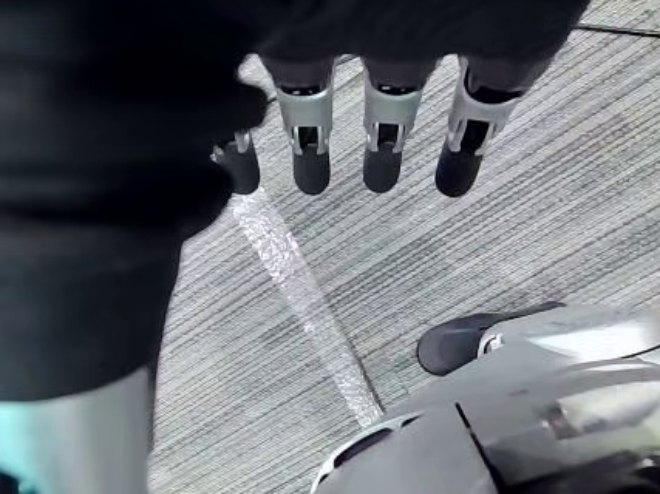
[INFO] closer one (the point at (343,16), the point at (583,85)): the point at (343,16)
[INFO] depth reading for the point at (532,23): 9 centimeters
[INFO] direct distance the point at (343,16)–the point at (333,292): 59 centimeters
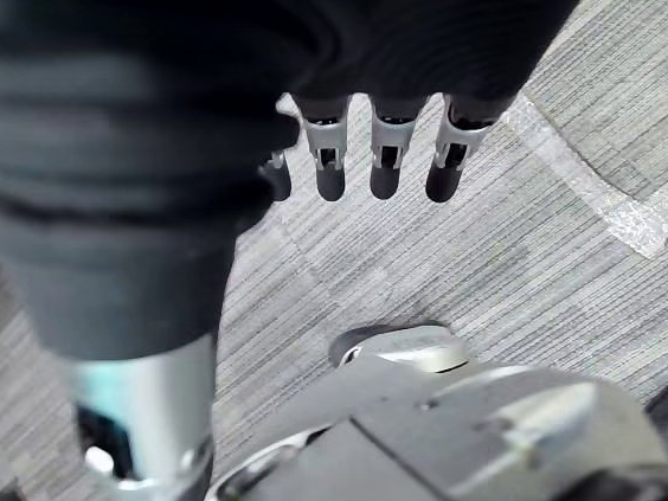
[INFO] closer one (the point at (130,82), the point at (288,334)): the point at (130,82)
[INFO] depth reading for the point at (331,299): 64 centimeters
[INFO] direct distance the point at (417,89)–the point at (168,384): 9 centimeters
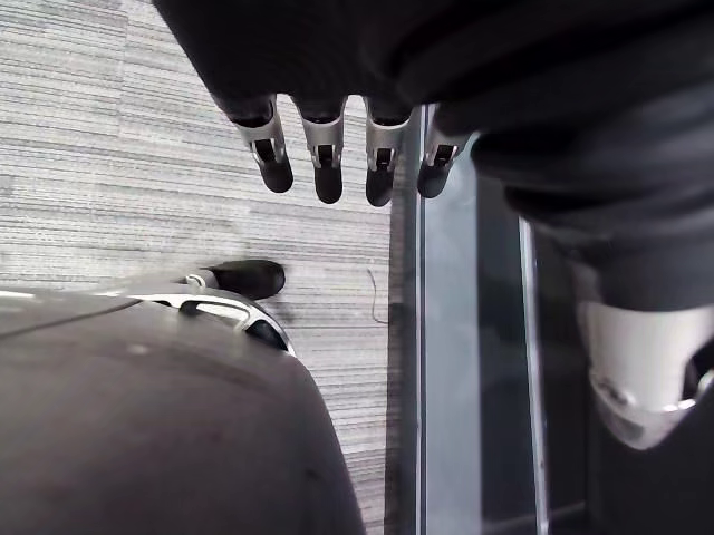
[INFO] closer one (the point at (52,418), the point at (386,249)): the point at (52,418)
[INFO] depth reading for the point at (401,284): 65 centimeters
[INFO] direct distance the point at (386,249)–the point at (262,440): 56 centimeters
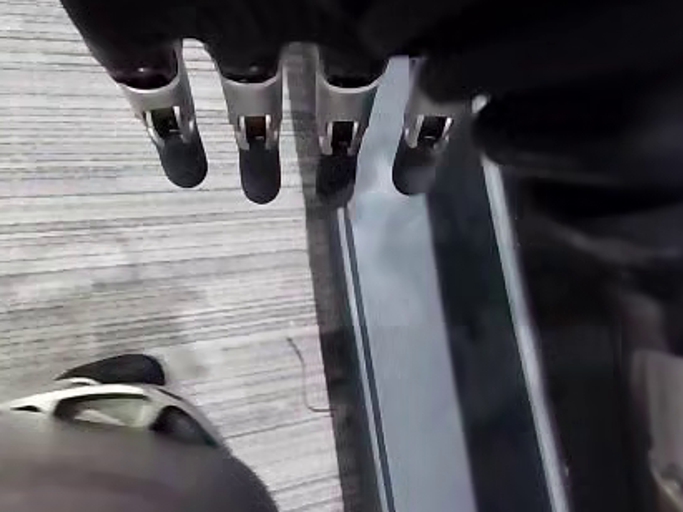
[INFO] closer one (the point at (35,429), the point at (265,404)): the point at (35,429)
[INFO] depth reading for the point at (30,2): 61 centimeters
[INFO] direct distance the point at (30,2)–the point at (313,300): 47 centimeters
